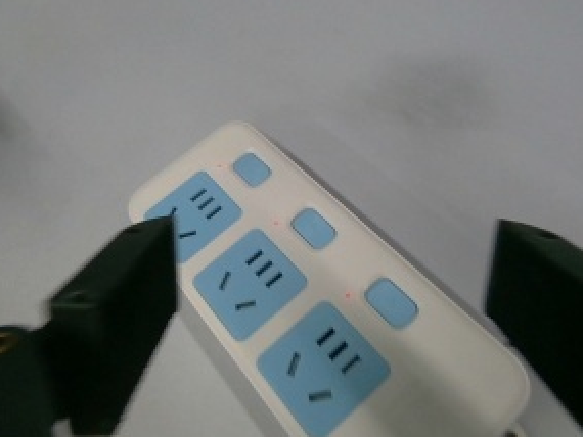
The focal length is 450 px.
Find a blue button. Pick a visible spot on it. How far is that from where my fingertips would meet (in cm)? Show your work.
Where the fingertips would meet: pixel (322, 236), depth ≈ 11.2 cm
Blue button: pixel (389, 299), depth ≈ 15.6 cm
Forward = object depth − fingertip depth = 15.6 − 11.2 = 4.4 cm
Right of the fingertips ≈ 2.7 cm
Down from the fingertips ≈ 2.5 cm
Straight-line distance = √(forward² + right² + down²) = √(4.4² + 2.7² + 2.5²) = 5.7 cm
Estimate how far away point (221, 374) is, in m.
0.184
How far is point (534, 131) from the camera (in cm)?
21.0
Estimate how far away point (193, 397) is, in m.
0.182
